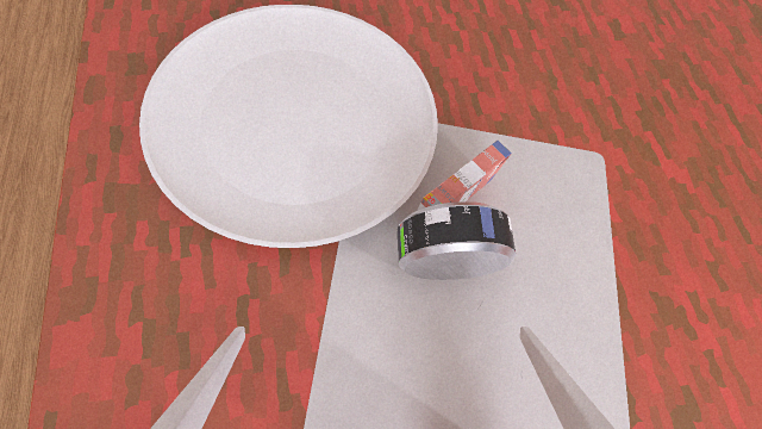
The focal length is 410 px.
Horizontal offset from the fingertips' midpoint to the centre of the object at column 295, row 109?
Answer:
Approximately 218mm
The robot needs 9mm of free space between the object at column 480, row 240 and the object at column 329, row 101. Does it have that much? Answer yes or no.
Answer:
Yes
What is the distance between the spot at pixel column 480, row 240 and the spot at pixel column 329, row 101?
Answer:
Approximately 212mm
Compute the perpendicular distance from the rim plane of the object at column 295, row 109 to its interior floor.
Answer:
Approximately 16mm
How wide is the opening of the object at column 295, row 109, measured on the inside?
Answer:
Approximately 250mm
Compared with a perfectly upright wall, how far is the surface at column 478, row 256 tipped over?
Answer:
Approximately 1°
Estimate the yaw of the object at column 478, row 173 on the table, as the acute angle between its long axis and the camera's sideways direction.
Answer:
Approximately 41°
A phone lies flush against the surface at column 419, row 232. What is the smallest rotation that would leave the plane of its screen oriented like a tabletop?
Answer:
Approximately 50°
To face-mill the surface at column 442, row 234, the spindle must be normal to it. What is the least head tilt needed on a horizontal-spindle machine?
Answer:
Approximately 63°
